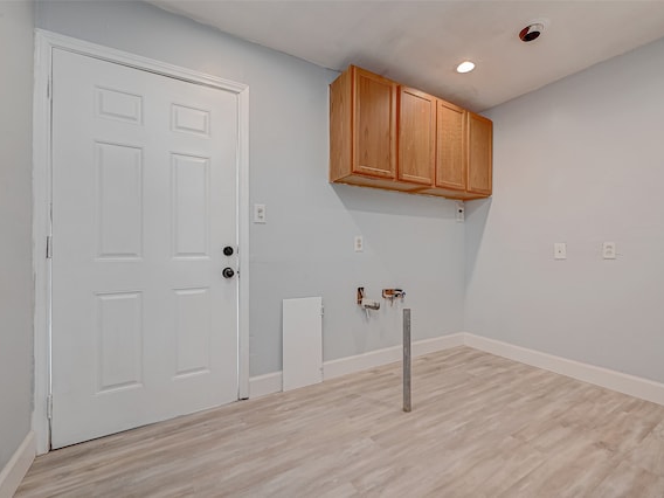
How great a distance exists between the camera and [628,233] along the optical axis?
2142 millimetres

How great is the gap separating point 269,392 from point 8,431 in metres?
1.28

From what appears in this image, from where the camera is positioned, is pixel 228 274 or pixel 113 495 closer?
pixel 113 495

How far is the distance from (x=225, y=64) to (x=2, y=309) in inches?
71.0

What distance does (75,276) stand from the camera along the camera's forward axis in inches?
66.3

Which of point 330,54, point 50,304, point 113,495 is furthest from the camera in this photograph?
point 330,54

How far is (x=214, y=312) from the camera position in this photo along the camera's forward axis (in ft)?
6.71

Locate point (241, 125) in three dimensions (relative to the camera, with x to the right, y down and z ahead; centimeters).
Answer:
(-63, -86, 213)

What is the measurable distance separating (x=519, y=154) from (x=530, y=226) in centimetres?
69

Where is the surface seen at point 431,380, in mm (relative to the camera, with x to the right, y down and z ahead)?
(792, 1038, 2372)

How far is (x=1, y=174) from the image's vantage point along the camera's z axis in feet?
4.30

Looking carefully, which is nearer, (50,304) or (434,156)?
(50,304)

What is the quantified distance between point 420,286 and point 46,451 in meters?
2.78

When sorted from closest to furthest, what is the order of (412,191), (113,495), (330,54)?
1. (113,495)
2. (330,54)
3. (412,191)

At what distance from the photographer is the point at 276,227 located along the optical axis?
7.42ft

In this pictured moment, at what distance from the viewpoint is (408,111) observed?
2453mm

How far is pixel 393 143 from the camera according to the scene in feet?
7.79

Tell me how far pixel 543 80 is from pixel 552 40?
1.86ft

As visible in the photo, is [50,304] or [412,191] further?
[412,191]

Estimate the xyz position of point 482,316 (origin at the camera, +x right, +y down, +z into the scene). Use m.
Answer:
(1.57, 0.70, 3.11)

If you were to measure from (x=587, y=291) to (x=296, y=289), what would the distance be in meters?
2.31

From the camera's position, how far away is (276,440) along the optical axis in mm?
1659

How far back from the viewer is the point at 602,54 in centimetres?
218
